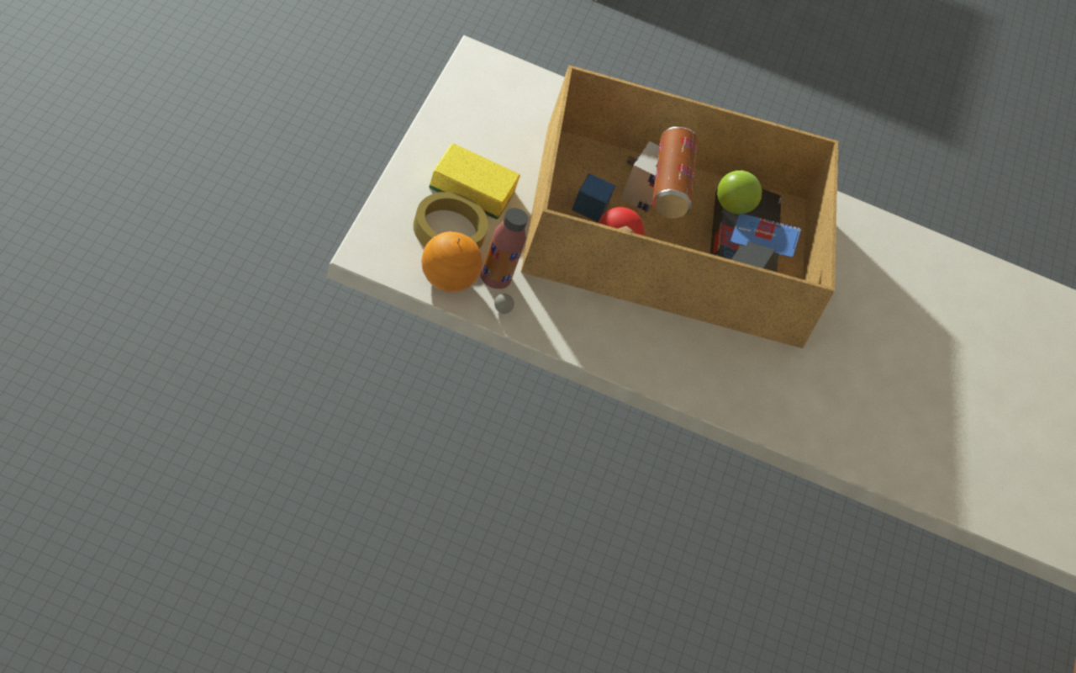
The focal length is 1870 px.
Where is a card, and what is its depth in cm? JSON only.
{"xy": [766, 234], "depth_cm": 253.4}
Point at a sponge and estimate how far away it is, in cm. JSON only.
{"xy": [475, 179], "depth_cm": 254.9}
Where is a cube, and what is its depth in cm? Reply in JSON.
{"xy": [593, 198], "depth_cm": 257.2}
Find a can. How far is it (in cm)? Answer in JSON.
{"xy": [675, 172], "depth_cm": 252.8}
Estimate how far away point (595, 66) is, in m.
4.014
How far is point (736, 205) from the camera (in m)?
2.537
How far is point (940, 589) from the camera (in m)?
3.317
